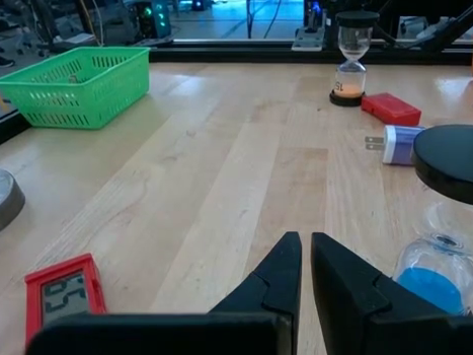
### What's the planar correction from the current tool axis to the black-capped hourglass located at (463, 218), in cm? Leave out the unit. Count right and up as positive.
+6.2, +0.2

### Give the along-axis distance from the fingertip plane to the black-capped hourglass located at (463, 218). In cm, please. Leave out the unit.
1.5

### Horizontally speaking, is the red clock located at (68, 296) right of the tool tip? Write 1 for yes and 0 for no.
0

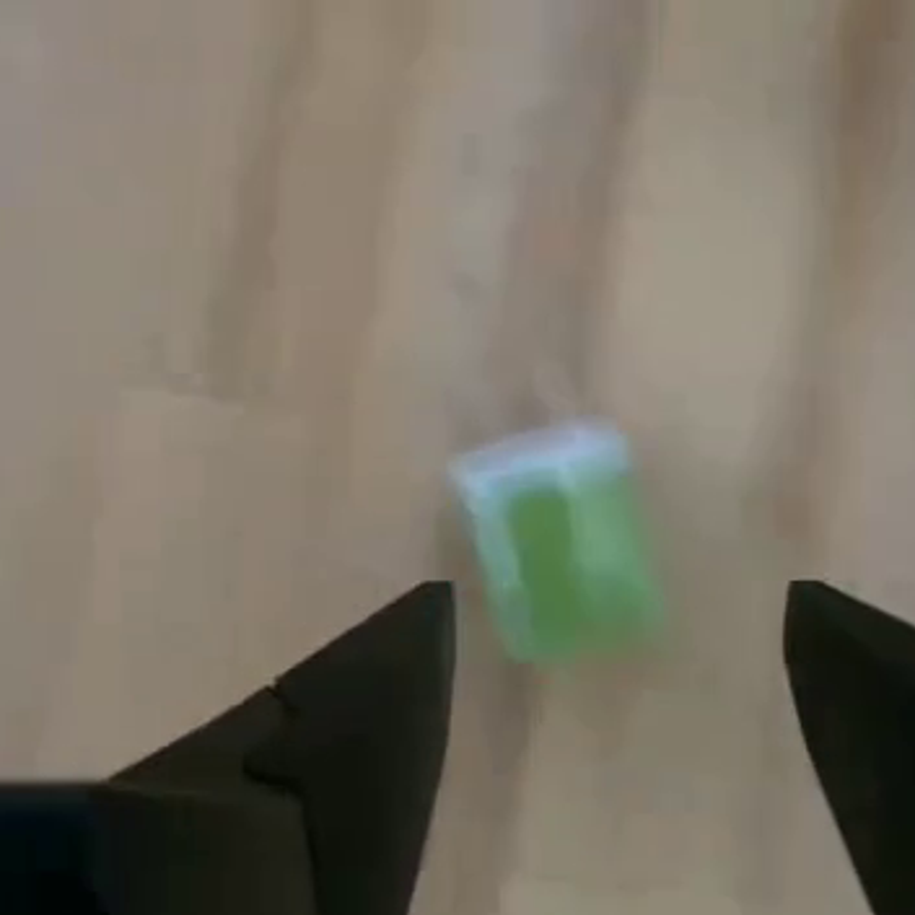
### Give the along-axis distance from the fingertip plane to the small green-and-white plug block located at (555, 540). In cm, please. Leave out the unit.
2.9

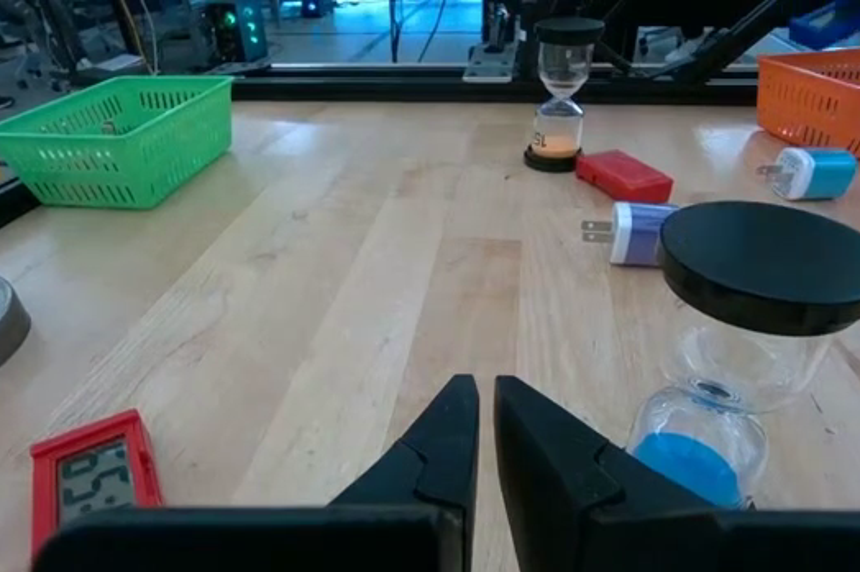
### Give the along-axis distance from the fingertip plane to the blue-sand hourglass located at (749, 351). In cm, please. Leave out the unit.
1.3

